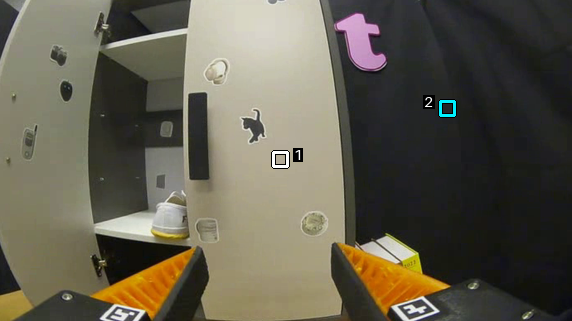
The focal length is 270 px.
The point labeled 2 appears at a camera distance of 87 centimetres.
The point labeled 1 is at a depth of 42 centimetres.
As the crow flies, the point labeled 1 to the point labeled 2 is 80 centimetres.
